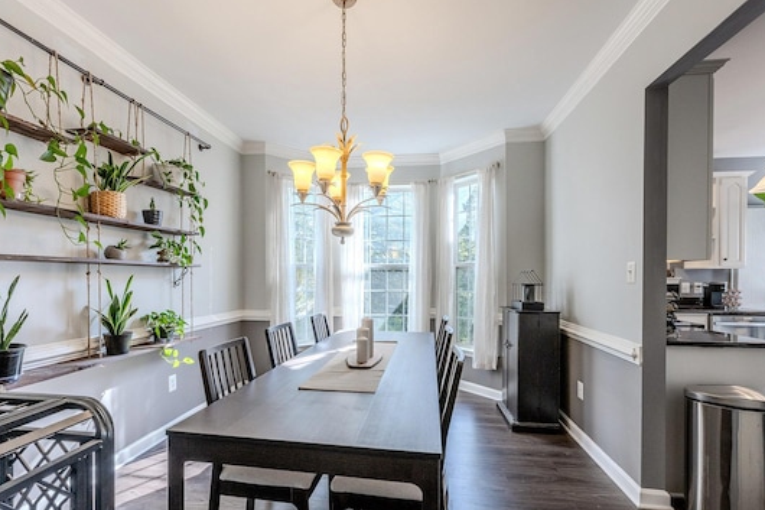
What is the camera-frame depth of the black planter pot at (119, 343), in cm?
237.3
